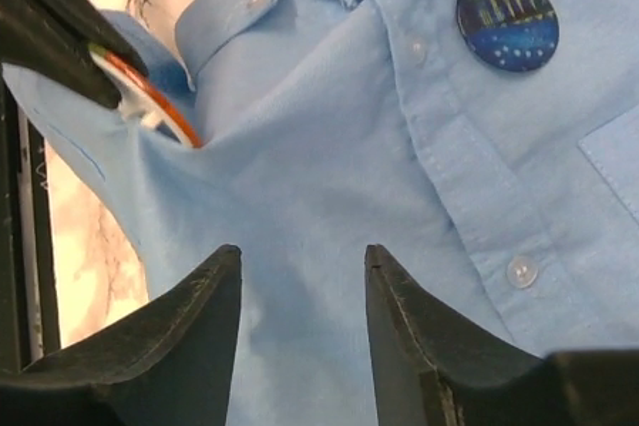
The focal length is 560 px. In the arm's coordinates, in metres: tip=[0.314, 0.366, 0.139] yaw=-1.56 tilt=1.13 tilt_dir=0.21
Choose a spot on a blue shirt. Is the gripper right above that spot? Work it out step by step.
Blue shirt: at (609, 171)
Going straight down, the gripper lands at: (401, 277)
Offset right in the picture ≈ 0.084 m
Offset up in the picture ≈ 0.035 m
Picture right, in the arm's axes = (cos(yaw), sin(yaw)) = (cos(-1.56), sin(-1.56)) = (0.011, -1.000)
Picture up, in the arm's axes = (-sin(yaw), cos(yaw)) = (1.000, 0.011)
Move = offset right * picture right + offset up * picture up = 0.084 * (0.011, -1.000) + 0.035 * (1.000, 0.011) = (0.036, -0.084) m
Target = tip + move = (0.314, 0.366) + (0.036, -0.084) = (0.350, 0.282) m
Distance to move = sqrt(0.036^2 + (-0.084)^2) = 0.091 m
Lined up (within 0.02 m)? 0.091 >= 0.02, so no
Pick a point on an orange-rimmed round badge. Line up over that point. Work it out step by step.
Orange-rimmed round badge: at (147, 103)
Going straight down, the gripper lands at: (401, 277)
Offset right in the picture ≈ -0.032 m
Offset up in the picture ≈ 0.039 m
Picture right, in the arm's axes = (cos(yaw), sin(yaw)) = (cos(-1.56), sin(-1.56)) = (0.011, -1.000)
Picture up, in the arm's axes = (-sin(yaw), cos(yaw)) = (1.000, 0.011)
Move = offset right * picture right + offset up * picture up = -0.032 * (0.011, -1.000) + 0.039 * (1.000, 0.011) = (0.039, 0.032) m
Target = tip + move = (0.314, 0.366) + (0.039, 0.032) = (0.353, 0.398) m
Distance to move = sqrt(0.039^2 + 0.032^2) = 0.050 m
Lined up before moving (within 0.02 m)? 0.050 >= 0.02, so no
